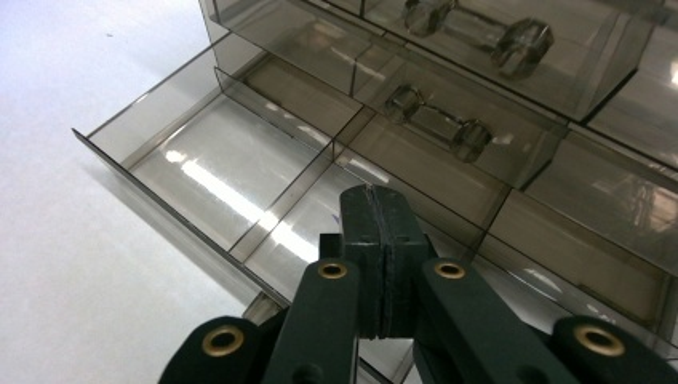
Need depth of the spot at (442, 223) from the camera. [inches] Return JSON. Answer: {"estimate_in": 6}
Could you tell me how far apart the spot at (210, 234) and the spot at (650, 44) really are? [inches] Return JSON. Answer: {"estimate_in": 6}
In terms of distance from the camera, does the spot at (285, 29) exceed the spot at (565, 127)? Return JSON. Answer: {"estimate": true}
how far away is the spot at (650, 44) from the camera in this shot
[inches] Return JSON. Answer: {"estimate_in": 3}
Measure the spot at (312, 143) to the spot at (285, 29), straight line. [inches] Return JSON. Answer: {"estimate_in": 2}
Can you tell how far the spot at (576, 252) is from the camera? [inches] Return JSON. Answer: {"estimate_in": 6}
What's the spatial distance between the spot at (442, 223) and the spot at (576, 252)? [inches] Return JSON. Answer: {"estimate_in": 2}
